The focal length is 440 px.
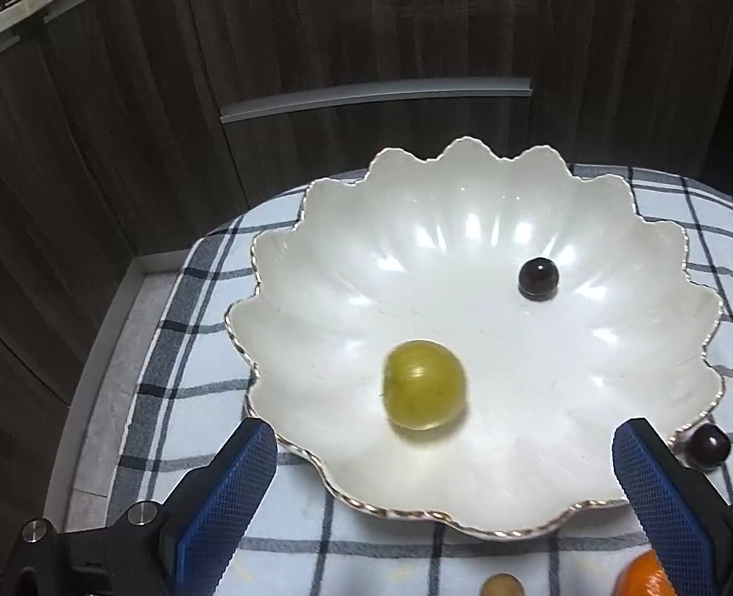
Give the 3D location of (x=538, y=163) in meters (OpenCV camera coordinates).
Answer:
(0.130, -0.105, 0.310)

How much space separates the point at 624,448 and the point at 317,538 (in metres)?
0.179

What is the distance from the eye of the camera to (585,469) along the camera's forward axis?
0.653 feet

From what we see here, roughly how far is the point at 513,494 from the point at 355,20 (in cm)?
71.6

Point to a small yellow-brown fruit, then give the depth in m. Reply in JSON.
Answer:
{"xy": [501, 595], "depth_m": 0.165}

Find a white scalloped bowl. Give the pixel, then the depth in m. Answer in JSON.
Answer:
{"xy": [334, 271], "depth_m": 0.310}

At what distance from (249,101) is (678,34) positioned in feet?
2.664

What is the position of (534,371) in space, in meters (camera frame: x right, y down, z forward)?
(0.103, 0.046, 0.256)

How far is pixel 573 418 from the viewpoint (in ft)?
0.747

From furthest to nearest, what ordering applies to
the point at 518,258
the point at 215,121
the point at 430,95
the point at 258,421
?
the point at 215,121, the point at 430,95, the point at 518,258, the point at 258,421

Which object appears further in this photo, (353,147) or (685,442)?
(353,147)

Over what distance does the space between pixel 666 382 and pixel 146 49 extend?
0.912 meters

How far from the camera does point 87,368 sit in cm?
86.6

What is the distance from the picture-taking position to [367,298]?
312 millimetres

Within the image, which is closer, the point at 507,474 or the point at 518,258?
the point at 507,474

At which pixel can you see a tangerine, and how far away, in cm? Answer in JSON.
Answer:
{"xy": [646, 595], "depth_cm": 13.6}

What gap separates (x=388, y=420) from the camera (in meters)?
0.248

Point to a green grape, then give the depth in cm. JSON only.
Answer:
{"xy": [424, 384], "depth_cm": 21.6}

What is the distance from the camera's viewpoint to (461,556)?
0.197 m

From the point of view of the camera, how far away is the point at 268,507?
0.229 m

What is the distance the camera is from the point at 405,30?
641 millimetres

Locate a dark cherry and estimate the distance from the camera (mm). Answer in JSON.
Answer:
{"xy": [706, 444], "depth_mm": 185}
